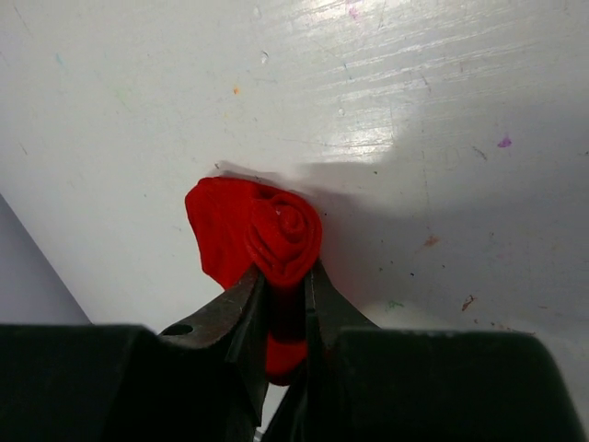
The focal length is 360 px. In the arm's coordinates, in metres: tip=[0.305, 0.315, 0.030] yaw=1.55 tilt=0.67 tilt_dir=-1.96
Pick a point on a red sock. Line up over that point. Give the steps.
Red sock: pixel (281, 231)
Going straight down, the gripper lands at: (313, 241)
Error right in the picture ≈ 0.001 m
Error up in the picture ≈ 0.020 m
Picture right, in the arm's axes = (cos(yaw), sin(yaw)) = (cos(1.55), sin(1.55)) = (0.021, 1.000)
Picture up, in the arm's axes = (-sin(yaw), cos(yaw)) = (-1.000, 0.021)
Move = error right · picture right + error up · picture up = 0.001 · (0.021, 1.000) + 0.020 · (-1.000, 0.021) = (-0.020, 0.001) m
Goal = tip + move = (0.305, 0.315) + (-0.020, 0.001) = (0.285, 0.316) m
Length of the move = √((-0.020)² + 0.001²) = 0.02002 m
Lined up already (within 0.02 m)? 0.02002 ≥ 0.02, so no
